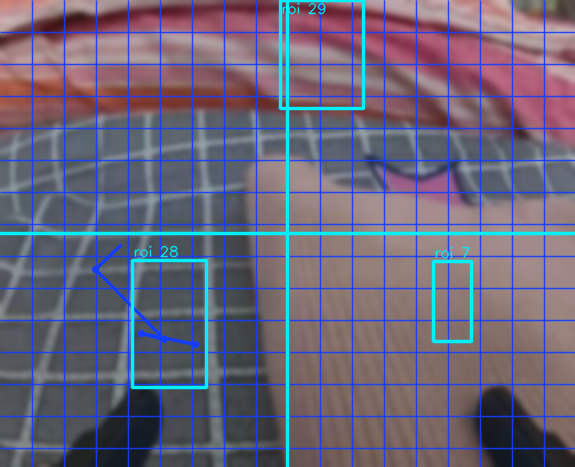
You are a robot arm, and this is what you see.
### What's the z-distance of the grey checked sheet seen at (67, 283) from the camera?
20.8 cm.

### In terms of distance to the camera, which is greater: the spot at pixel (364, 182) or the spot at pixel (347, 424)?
The spot at pixel (364, 182).

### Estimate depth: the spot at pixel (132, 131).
29.4 cm.

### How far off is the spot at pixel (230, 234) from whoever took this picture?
26.0 cm.

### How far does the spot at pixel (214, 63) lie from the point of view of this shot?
32.5 cm.

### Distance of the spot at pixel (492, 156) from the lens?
31.5 cm.

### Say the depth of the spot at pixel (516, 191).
30.3 cm.

